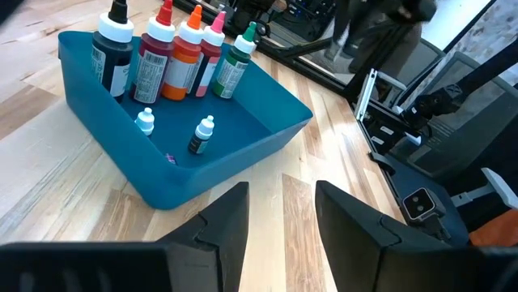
Depth estimate for the tray near <242, 105>, please. The camera sees the tray near <242, 105> at a depth of 44.2 cm.
Estimate the left/right move needed to align the gripper with the tray near <242, 105>. The sideways correction needed to align the end effector with the tray near <242, 105> is 4.3 cm left.
